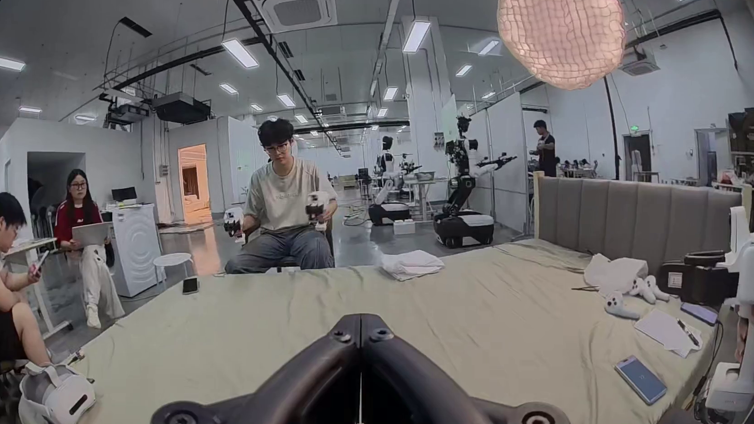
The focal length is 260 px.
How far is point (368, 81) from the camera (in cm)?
798.9
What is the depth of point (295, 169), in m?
1.518
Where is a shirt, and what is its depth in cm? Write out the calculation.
Position in the image: (275, 197)
Opposite edges: (257, 220), (316, 166)
Size in the image = sqrt((316 - 257)^2 + (220 - 166)^2) = 80 px
Physical size ≈ 50.8 cm
Distance = focal length * physical size / size in the image = 260 * 50.8 / 80 = 165.1 cm
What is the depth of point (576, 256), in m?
0.888
